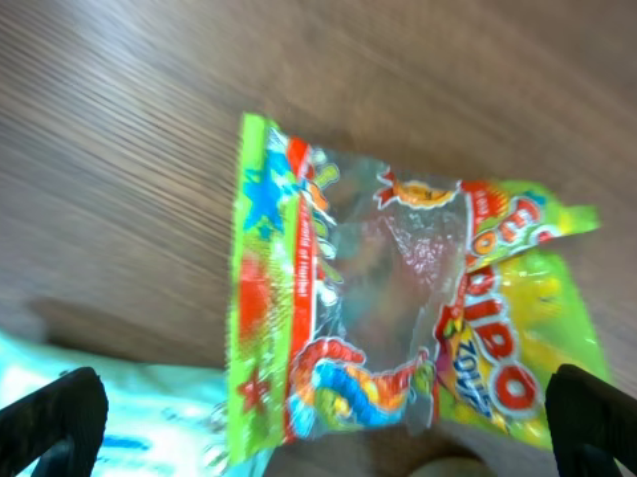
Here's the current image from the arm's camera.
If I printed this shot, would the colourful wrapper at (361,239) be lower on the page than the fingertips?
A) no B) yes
A)
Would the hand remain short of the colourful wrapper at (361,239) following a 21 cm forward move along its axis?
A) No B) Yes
A)
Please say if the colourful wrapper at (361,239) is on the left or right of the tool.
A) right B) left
A)
